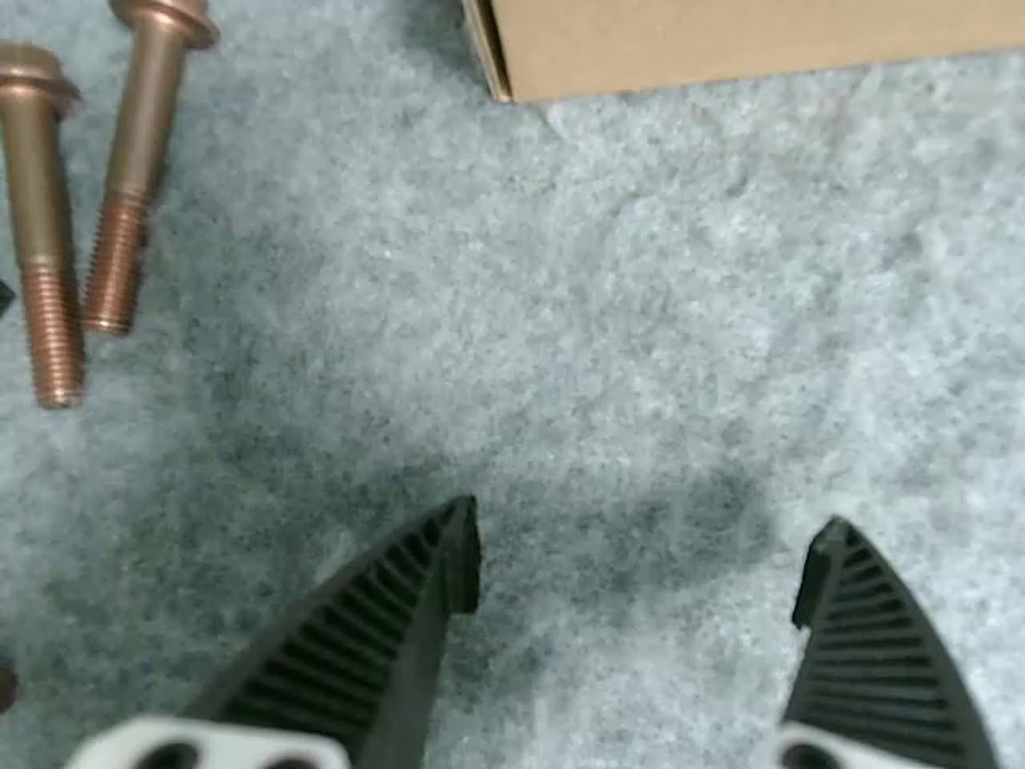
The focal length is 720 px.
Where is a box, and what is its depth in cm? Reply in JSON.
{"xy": [753, 42], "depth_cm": 13.3}
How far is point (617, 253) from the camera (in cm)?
14.2
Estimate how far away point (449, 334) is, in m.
0.14
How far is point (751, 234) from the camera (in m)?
0.14
